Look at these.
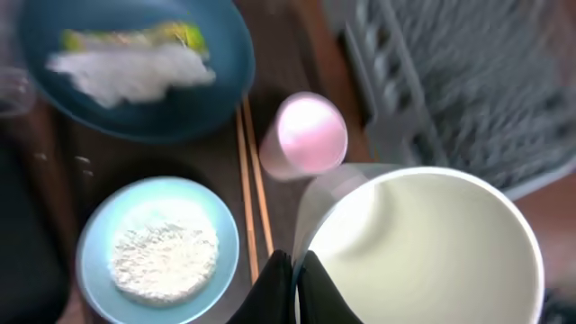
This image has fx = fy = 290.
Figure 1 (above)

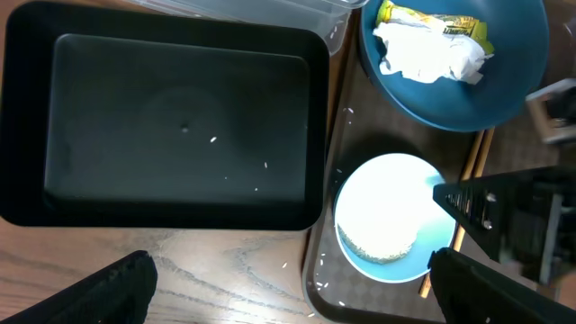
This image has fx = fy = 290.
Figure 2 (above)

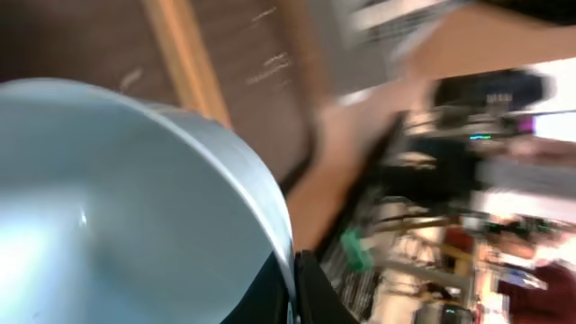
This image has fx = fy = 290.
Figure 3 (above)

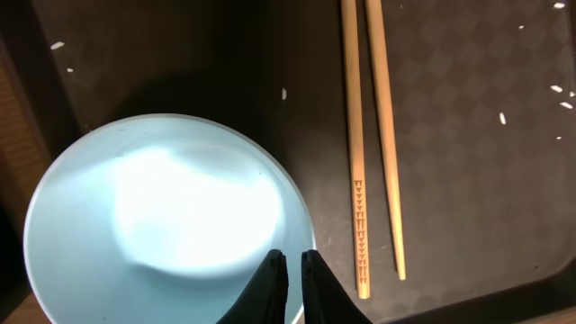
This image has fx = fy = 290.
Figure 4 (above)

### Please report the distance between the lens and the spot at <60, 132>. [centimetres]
16 centimeters

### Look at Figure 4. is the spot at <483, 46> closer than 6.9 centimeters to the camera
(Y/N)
N

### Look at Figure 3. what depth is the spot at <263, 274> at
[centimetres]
8 centimeters

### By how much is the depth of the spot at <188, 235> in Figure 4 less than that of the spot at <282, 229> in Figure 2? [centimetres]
12 centimeters

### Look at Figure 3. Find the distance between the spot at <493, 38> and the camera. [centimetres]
74 centimeters

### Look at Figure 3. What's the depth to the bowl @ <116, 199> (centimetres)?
14 centimeters

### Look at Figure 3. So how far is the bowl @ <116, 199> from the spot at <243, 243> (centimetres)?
6 centimeters

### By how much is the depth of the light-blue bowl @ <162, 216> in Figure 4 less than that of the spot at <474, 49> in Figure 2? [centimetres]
14 centimeters

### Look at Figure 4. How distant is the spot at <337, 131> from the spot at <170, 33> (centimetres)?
10 centimeters

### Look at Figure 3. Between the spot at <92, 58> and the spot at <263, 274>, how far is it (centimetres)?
19 centimeters

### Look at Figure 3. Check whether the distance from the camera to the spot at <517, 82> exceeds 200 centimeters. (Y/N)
Y

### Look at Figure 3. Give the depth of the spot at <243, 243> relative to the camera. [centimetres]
14 centimeters

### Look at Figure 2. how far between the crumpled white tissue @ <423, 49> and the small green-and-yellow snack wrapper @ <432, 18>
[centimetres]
5 centimeters

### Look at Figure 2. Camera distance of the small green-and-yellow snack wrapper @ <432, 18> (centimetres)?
31 centimeters

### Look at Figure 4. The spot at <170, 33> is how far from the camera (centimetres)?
15 centimeters

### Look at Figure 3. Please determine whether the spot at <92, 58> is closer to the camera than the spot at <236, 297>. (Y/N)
N

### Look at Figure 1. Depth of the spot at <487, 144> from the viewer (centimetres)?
51 centimeters

